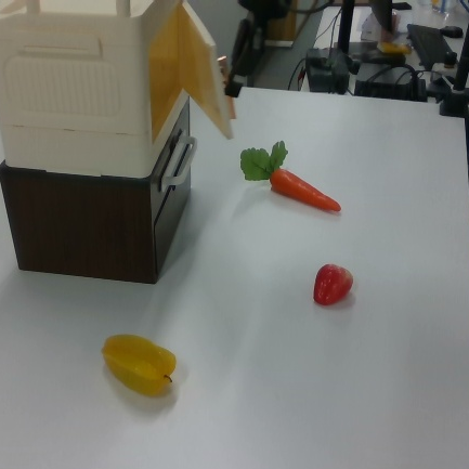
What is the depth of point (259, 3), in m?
0.92
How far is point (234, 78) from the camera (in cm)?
99.8
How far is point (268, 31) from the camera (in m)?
0.96
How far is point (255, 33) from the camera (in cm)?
94.0
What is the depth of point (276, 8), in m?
0.92
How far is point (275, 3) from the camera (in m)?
0.92
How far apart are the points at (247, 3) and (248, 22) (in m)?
0.04
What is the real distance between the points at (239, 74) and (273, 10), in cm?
10.6
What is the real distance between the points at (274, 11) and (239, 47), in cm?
7.2
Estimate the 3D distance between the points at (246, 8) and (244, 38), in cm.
4.5
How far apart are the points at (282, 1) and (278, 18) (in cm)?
2.5
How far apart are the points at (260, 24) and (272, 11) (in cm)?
2.3
